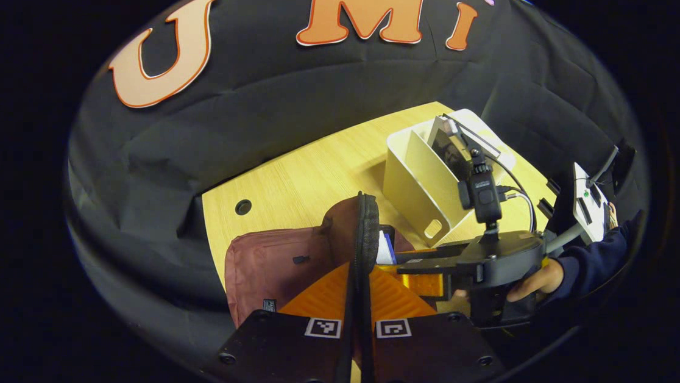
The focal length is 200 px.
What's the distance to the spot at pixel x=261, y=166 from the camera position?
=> Depth: 0.621 m.
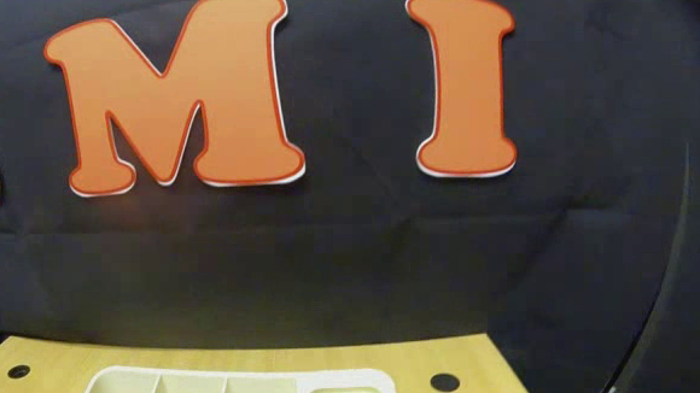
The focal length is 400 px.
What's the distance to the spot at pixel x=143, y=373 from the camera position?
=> Depth: 0.345 m.
